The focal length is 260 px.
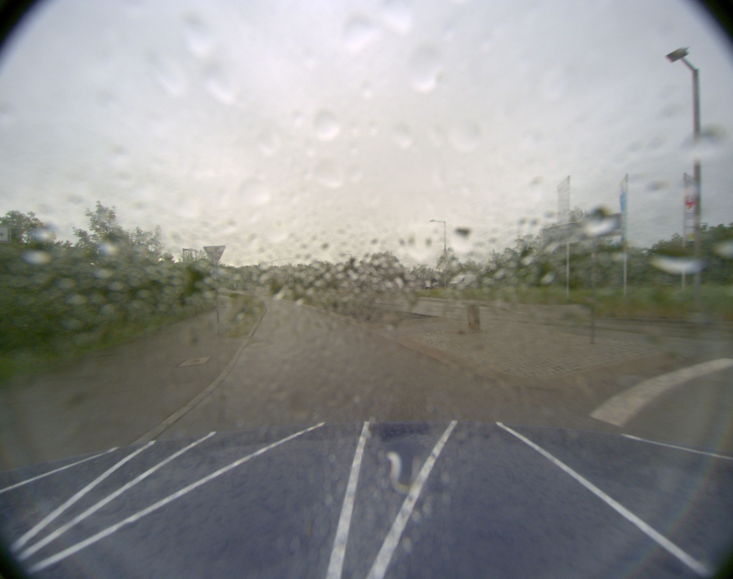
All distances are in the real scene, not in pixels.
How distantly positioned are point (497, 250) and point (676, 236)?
99.4 feet

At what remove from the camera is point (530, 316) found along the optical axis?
1222cm

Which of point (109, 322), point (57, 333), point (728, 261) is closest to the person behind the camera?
point (57, 333)

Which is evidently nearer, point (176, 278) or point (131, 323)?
point (131, 323)

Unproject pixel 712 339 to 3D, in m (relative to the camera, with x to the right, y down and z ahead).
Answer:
(10.69, 1.47, 8.00)

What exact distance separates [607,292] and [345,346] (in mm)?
20120

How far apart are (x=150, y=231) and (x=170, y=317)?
7108mm

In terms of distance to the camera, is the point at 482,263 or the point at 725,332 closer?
the point at 725,332

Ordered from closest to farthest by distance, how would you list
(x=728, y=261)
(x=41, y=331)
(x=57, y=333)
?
(x=41, y=331) < (x=57, y=333) < (x=728, y=261)

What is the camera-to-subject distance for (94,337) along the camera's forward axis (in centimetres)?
899

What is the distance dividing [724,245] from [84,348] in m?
54.1

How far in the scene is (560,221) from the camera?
659 inches

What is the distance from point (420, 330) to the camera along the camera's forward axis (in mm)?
9492

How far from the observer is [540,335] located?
283 inches

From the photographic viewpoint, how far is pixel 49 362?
6.87 metres

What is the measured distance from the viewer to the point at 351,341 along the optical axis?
27.9 ft

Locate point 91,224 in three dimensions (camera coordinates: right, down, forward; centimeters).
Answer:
(-1929, -470, 1796)

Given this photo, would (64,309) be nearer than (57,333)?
No

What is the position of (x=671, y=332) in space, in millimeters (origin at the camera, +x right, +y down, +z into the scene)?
(10315, 1375, 8745)

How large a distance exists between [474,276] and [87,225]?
47331mm

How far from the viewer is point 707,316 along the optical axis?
8.02m

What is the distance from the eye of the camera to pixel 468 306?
1880 cm

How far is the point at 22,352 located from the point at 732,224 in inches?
2838
